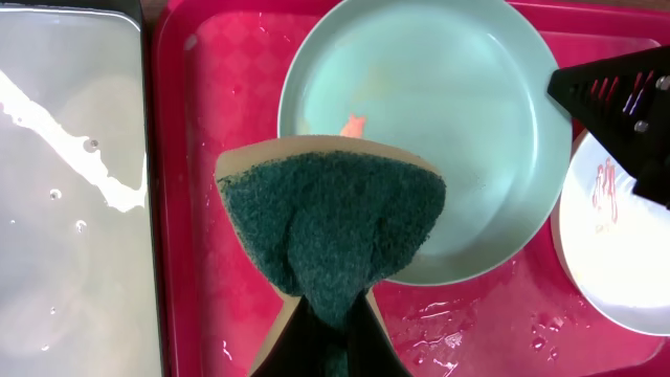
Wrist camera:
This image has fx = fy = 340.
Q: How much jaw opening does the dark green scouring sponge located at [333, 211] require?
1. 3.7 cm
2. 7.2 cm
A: 1
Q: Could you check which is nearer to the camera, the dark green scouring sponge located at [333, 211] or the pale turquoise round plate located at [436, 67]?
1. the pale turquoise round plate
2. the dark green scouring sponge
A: 2
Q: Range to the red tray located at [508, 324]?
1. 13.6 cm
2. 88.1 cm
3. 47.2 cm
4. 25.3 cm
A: 4
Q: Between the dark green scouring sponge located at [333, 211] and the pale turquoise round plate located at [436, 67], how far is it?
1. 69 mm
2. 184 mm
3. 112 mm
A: 2
